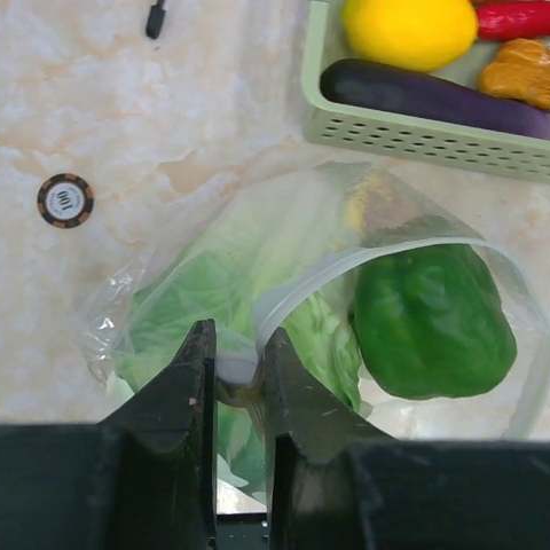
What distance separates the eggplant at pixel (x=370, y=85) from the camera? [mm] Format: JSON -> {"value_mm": 322}
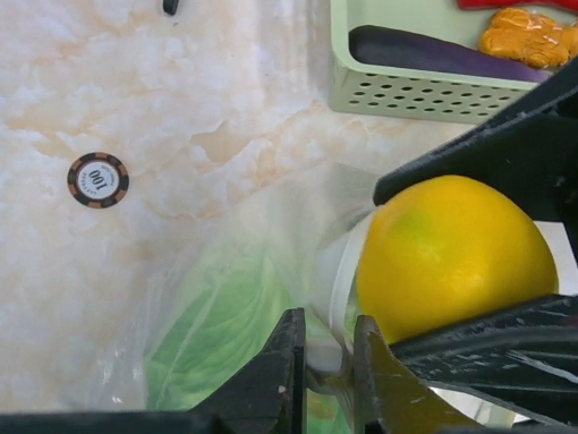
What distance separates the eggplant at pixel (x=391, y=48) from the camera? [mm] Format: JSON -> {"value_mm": 346}
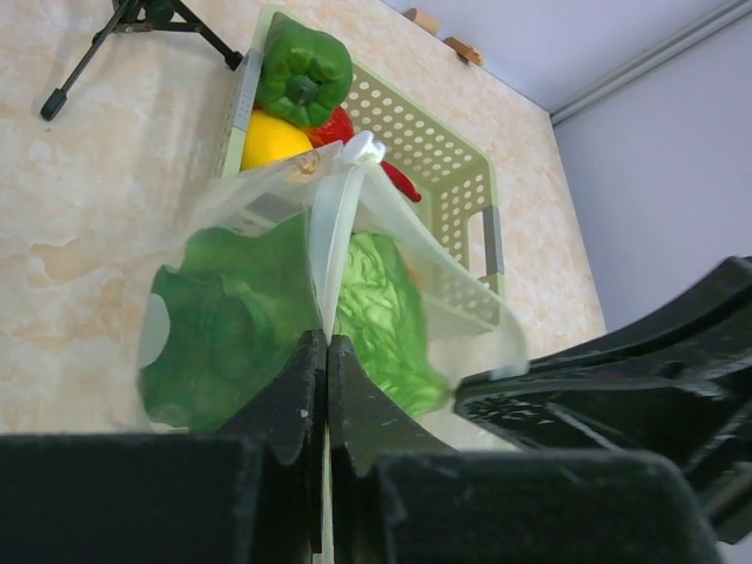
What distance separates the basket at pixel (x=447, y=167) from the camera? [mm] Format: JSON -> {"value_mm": 570}
